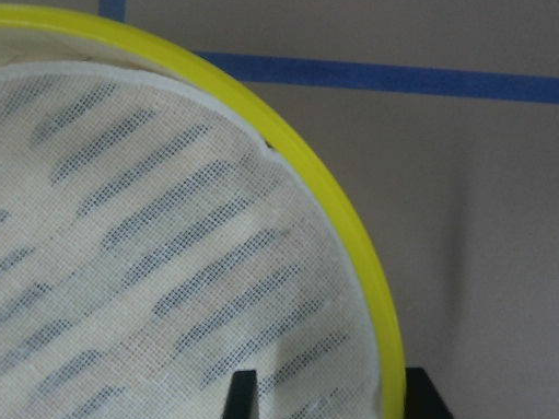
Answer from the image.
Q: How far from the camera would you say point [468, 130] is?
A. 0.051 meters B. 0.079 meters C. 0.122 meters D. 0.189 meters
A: D
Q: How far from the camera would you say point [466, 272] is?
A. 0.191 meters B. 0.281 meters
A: A
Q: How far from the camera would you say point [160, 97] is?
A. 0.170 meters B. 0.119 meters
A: A
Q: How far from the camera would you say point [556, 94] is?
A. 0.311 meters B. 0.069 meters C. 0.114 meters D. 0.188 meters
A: D
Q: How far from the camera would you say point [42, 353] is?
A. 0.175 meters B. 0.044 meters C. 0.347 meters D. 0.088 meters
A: A
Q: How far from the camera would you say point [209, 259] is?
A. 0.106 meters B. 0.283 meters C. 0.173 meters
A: C
